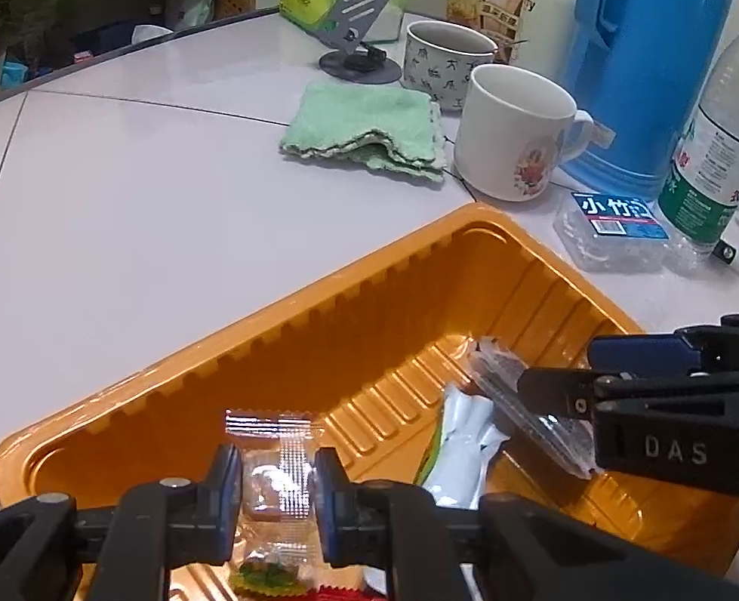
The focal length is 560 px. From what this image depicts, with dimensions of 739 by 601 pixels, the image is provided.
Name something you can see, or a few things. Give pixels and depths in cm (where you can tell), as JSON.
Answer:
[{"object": "clear-wrapped candy", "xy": [276, 475]}, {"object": "orange tray", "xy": [220, 365], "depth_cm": 21.1}]

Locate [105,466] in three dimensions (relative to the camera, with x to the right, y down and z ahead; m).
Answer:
(-0.099, 0.064, 0.191)

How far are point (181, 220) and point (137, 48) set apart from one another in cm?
32.6

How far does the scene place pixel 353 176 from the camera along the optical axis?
42.5 cm

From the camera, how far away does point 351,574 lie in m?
0.22

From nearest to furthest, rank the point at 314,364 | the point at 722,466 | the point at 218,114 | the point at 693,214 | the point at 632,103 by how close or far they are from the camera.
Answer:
1. the point at 722,466
2. the point at 314,364
3. the point at 693,214
4. the point at 632,103
5. the point at 218,114

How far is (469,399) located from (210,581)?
0.481 feet

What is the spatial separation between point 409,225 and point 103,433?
0.868ft

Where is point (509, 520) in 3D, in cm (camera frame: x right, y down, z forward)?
(2.5, 3.7, 8.9)

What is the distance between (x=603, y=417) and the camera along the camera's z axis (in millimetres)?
164

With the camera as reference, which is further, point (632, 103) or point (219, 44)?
point (219, 44)

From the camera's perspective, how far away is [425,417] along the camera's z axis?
284 mm

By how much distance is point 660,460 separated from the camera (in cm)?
14.6

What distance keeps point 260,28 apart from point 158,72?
0.557ft

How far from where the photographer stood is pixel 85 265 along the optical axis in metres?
0.32

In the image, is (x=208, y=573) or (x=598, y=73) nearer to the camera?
(x=208, y=573)

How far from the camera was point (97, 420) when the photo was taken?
18.2 centimetres

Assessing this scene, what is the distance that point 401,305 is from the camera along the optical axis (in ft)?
0.92
